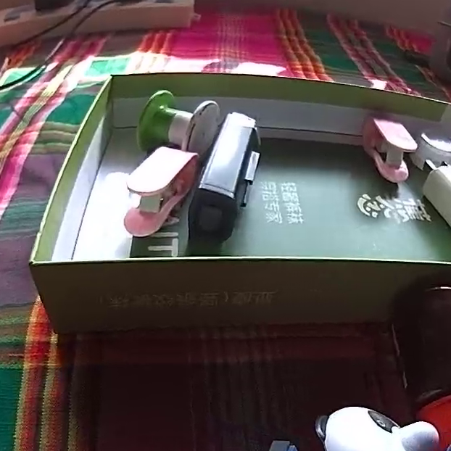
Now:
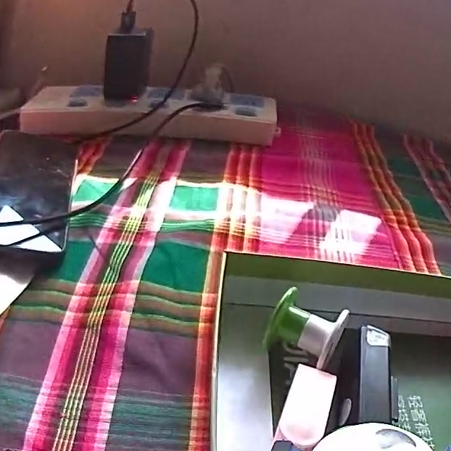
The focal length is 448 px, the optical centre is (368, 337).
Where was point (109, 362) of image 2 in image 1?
[7, 181]
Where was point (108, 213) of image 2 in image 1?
[29, 88]
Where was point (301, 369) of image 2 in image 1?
[161, 149]
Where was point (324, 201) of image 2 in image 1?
[231, 58]
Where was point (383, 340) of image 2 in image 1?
[247, 123]
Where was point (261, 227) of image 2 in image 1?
hidden
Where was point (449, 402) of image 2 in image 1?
[329, 191]
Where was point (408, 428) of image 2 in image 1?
[277, 206]
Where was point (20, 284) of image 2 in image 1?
out of view
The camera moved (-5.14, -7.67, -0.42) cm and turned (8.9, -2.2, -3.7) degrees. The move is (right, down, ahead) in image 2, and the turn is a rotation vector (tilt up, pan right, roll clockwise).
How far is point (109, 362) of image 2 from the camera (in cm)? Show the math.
In image 1: (7, 181)
Lens distortion: too large to triangulate
Depth ≈ 18.8 cm
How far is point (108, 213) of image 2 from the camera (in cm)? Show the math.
In image 1: (29, 88)
Lens distortion: too large to triangulate
Depth ≈ 25.6 cm
